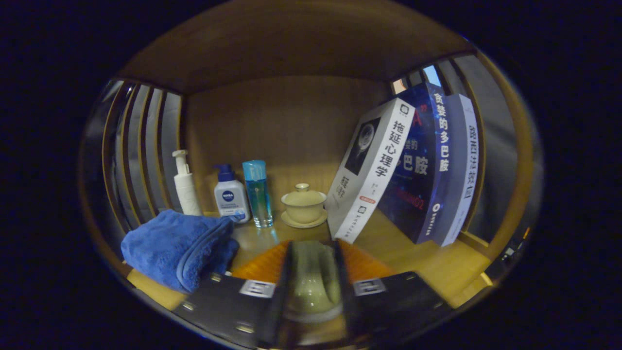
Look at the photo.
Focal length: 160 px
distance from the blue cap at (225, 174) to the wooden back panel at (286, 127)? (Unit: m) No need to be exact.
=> 0.17 metres
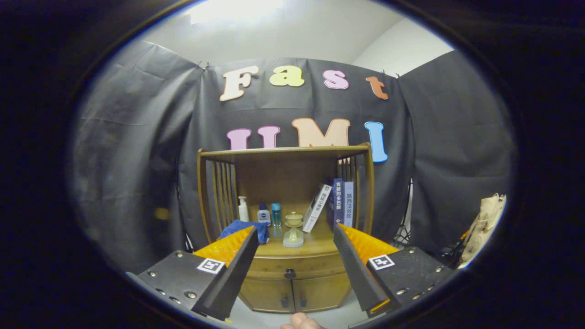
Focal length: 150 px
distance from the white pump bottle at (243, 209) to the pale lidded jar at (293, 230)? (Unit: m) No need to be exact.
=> 0.27 metres
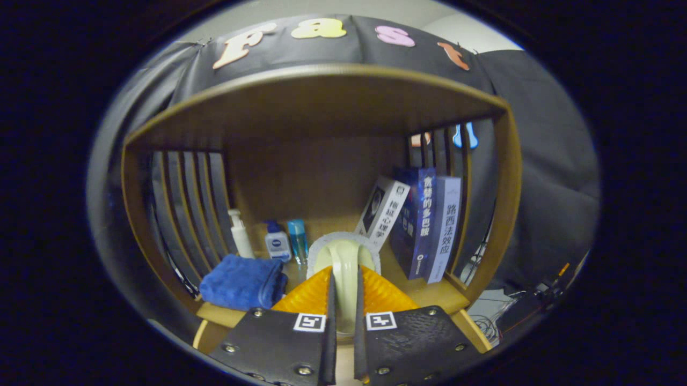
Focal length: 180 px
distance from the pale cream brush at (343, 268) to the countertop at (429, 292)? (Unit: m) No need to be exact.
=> 0.28 metres
